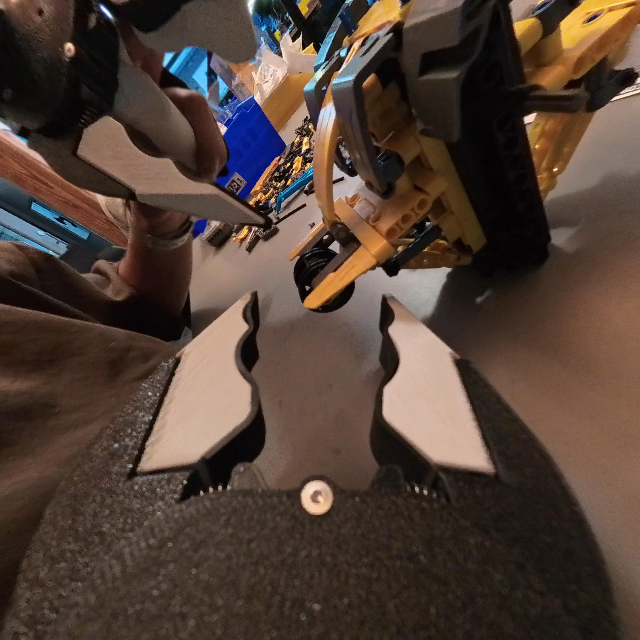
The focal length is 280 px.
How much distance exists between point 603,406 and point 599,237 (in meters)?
0.080

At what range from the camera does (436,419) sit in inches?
2.78

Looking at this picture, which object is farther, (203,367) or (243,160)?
(243,160)

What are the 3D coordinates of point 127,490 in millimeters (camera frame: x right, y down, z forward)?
(-39, 35, 57)

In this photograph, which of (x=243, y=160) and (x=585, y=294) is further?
(x=243, y=160)

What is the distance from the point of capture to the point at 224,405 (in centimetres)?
7.5

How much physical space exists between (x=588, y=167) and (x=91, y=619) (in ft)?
0.792

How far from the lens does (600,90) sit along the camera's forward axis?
0.102m

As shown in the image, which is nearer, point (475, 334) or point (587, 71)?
point (587, 71)

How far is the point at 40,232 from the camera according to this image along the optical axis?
3963mm

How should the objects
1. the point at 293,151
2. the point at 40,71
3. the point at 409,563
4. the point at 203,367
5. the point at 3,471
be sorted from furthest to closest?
the point at 293,151 > the point at 3,471 > the point at 40,71 > the point at 203,367 > the point at 409,563

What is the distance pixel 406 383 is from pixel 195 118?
213mm

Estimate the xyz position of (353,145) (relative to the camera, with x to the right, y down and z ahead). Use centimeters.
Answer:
(1.1, -5.7, 9.2)

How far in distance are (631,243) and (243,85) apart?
3.249 feet

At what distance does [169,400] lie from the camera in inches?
3.00

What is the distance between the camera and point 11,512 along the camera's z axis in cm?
14.9

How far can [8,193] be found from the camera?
380.9 centimetres

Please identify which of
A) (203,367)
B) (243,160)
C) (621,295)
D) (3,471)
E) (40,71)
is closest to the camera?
(203,367)

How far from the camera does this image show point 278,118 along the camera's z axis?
0.768m

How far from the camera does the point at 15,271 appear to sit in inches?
10.46

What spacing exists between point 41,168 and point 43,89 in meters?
1.962

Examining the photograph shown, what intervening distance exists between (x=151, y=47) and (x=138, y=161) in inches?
2.98

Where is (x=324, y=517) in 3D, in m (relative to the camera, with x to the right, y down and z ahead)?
(0.001, 0.036, 0.051)
